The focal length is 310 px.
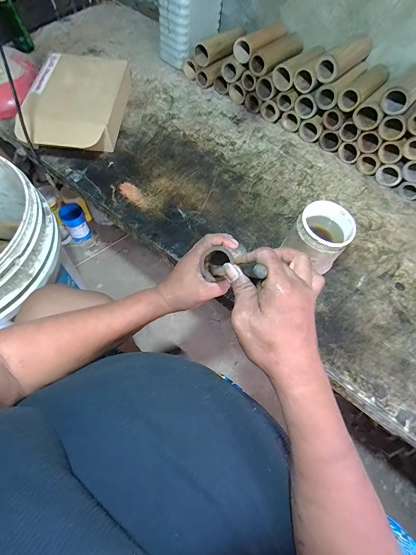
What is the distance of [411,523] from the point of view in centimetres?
86.5

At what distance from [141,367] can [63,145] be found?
552 mm

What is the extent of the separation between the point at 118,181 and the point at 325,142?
1.802ft

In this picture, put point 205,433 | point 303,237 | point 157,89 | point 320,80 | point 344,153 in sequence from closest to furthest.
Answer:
point 205,433 → point 303,237 → point 320,80 → point 344,153 → point 157,89

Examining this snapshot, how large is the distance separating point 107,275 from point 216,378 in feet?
3.06

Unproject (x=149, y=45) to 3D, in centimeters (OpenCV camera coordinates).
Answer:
(-18.7, -74.4, 100.6)

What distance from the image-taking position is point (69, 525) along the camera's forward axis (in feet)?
0.67

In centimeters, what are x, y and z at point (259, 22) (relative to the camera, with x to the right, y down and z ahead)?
(14.6, -72.7, 89.1)

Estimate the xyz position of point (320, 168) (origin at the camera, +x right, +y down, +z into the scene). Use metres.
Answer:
(0.286, -0.276, 0.794)

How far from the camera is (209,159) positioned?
77.6cm

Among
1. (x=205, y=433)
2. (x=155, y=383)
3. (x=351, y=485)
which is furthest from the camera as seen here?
(x=155, y=383)

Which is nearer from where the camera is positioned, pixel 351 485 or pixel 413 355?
pixel 351 485

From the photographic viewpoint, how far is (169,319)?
1.12 m

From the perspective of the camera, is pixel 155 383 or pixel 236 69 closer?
pixel 155 383

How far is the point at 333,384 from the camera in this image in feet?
1.81

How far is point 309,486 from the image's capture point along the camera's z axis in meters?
0.27

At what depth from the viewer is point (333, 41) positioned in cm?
80.8

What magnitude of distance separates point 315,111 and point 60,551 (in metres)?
0.89

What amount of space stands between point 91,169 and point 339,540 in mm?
773

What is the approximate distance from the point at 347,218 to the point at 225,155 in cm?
36.7

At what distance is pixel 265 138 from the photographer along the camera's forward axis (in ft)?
2.74

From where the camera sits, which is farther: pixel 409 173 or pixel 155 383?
pixel 409 173

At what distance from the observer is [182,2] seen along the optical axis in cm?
80.6
